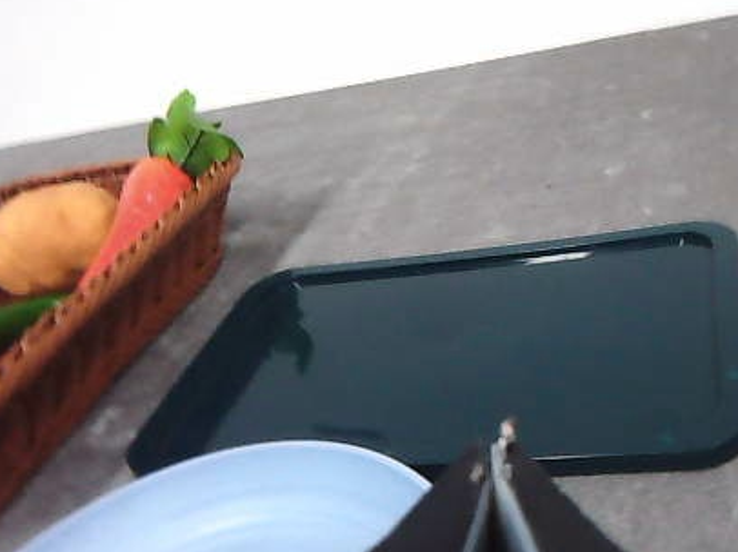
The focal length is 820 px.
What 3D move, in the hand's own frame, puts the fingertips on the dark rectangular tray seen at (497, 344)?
0.2 cm right, 7.9 cm down and 23.4 cm forward.

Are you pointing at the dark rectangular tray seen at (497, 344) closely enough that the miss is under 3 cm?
No.

